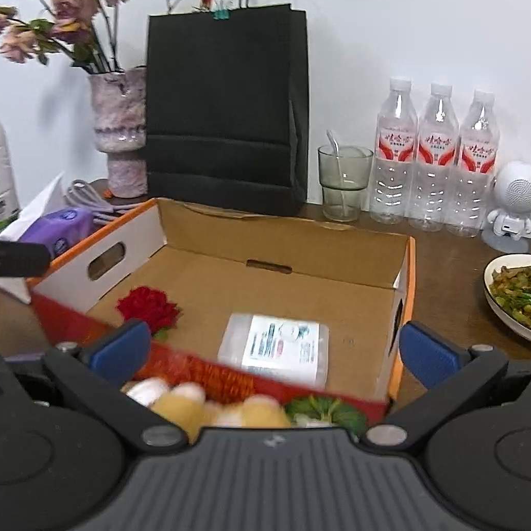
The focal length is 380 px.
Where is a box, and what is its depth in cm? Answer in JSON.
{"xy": [290, 243], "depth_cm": 45.5}
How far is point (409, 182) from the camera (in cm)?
56.9
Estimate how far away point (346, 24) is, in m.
0.534
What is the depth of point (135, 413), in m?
0.062
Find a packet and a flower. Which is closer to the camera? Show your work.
Packet: at (277, 348), depth ≈ 28.9 cm
Flower: at (147, 307), depth ≈ 35.4 cm
Comparison: 28.9 < 35.4
Closer: packet
